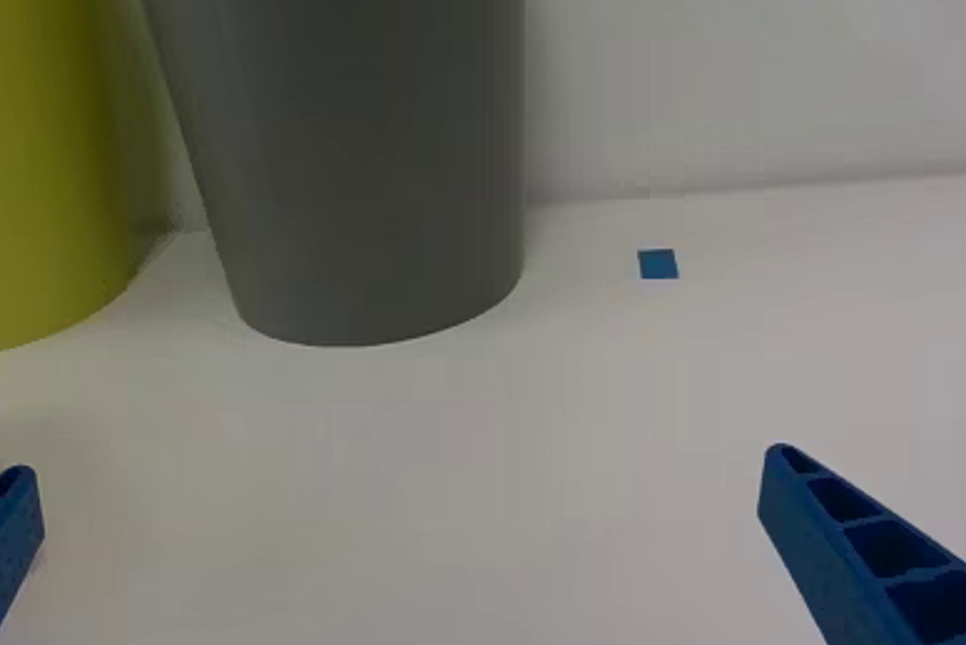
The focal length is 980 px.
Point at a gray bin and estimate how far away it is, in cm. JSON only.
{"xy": [344, 68], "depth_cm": 41.0}
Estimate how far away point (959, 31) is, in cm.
55.7
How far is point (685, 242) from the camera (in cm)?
53.3
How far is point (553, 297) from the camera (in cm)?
48.9
